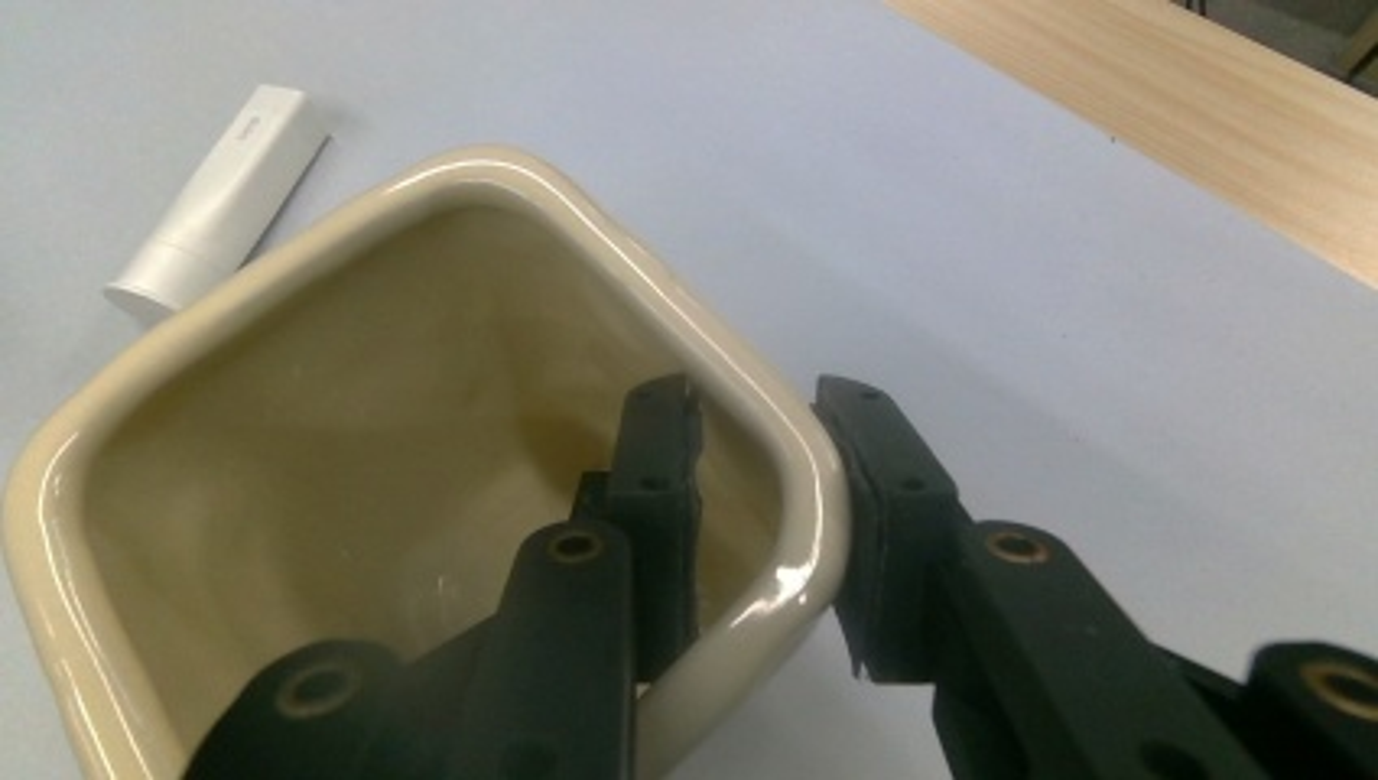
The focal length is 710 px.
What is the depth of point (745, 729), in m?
0.16
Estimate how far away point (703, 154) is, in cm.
23.8
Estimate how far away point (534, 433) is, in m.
0.18
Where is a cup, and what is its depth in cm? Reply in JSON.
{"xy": [489, 170], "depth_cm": 10.6}
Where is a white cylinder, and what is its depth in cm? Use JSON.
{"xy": [219, 186], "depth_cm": 21.7}
